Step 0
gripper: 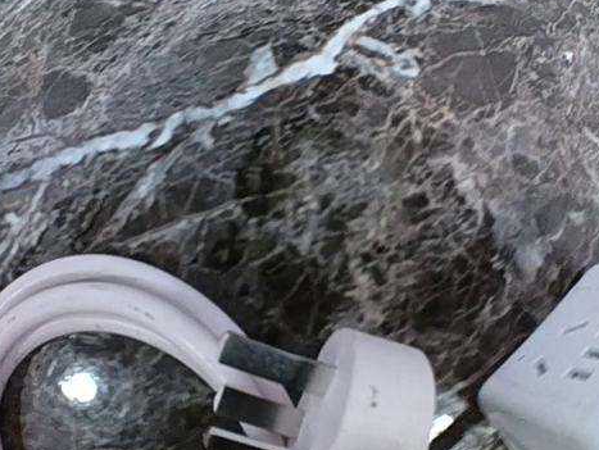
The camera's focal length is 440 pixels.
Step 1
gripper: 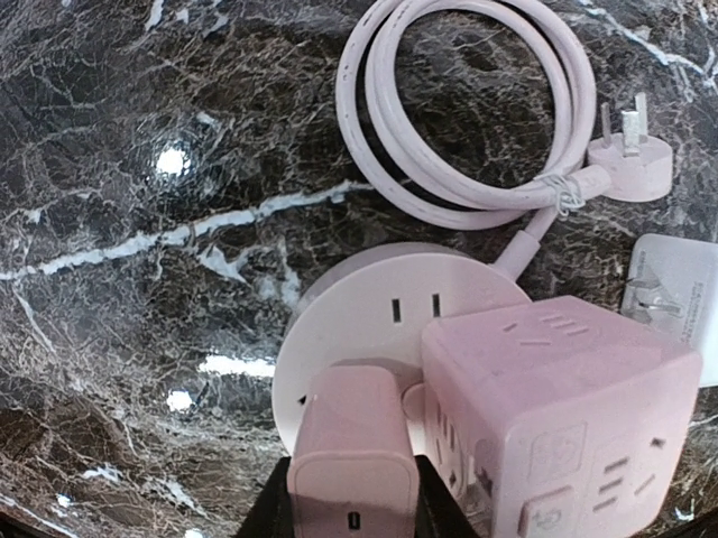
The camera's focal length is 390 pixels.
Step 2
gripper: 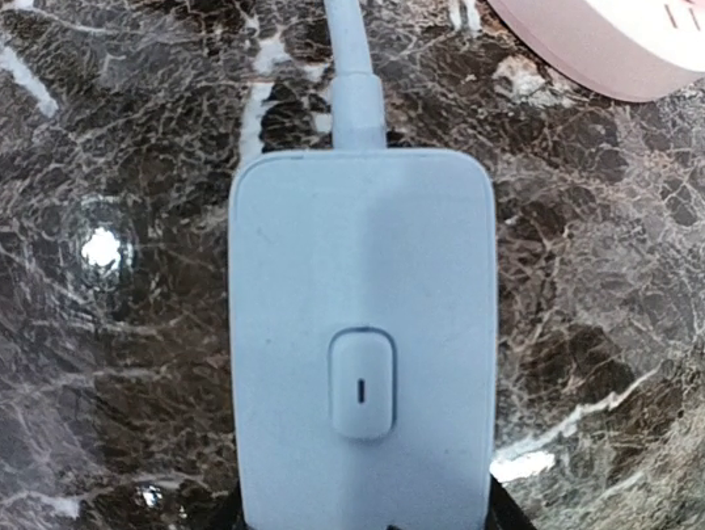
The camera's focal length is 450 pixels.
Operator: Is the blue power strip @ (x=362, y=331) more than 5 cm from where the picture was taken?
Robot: Yes
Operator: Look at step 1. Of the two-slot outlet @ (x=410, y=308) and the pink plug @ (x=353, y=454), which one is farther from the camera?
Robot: The two-slot outlet
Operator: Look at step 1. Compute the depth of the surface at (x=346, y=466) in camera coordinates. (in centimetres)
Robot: 6.9 cm
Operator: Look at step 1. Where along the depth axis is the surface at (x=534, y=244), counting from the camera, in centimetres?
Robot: 12.9 cm
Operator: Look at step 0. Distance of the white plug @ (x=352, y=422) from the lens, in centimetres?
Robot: 7.0 cm
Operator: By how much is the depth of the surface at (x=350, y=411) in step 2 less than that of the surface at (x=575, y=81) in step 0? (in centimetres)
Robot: 6.2 cm
